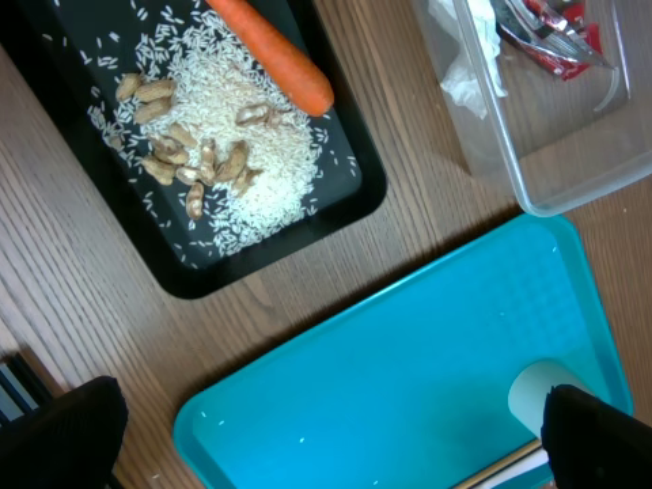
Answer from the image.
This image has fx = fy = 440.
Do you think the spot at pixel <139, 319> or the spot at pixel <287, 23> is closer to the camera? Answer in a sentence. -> From the camera's viewpoint, the closer of the spot at pixel <139, 319> and the spot at pixel <287, 23> is the spot at pixel <287, 23>.
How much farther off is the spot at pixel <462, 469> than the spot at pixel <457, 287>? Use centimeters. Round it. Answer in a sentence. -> Measured from the camera, the spot at pixel <462, 469> sits behind the spot at pixel <457, 287> by 6 cm.
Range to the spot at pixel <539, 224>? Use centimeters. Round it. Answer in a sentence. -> The spot at pixel <539, 224> sits 40 cm from the camera.
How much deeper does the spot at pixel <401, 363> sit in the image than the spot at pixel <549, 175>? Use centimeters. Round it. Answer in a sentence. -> The depth offset of the spot at pixel <401, 363> relative to the spot at pixel <549, 175> is 7 cm.
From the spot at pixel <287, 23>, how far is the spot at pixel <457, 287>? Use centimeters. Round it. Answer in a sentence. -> The actual distance between the spot at pixel <287, 23> and the spot at pixel <457, 287> is close to 26 cm.
